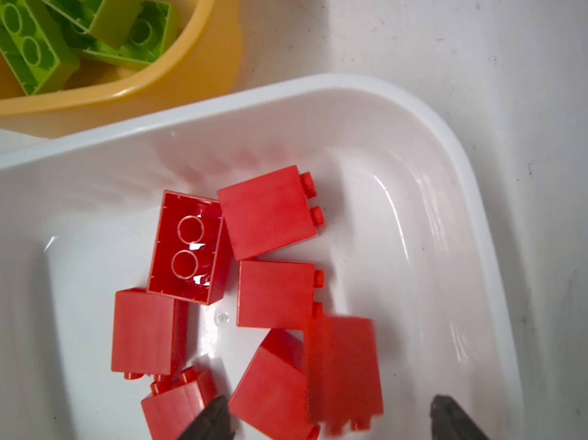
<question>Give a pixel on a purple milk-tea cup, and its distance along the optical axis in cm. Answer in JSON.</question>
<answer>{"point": null, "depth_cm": null}</answer>
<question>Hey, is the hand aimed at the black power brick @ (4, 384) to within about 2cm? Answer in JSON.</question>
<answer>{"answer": null}</answer>
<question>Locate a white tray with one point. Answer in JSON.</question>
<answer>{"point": [211, 115]}</answer>
